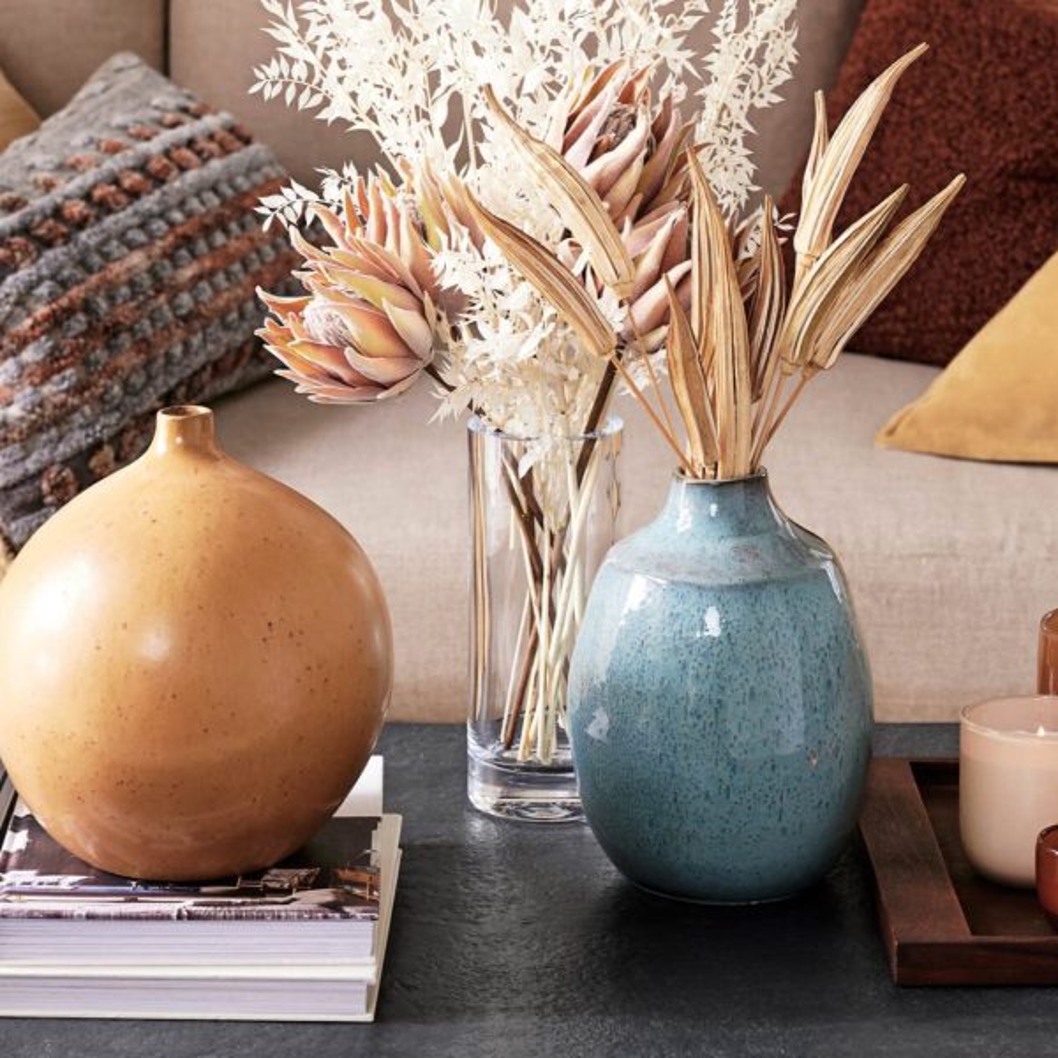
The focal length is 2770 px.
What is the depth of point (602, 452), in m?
1.614
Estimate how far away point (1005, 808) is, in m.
1.532
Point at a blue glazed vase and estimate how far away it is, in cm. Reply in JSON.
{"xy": [722, 699], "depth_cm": 147.8}
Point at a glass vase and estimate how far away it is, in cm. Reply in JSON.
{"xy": [531, 609], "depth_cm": 165.5}
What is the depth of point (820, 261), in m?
1.472
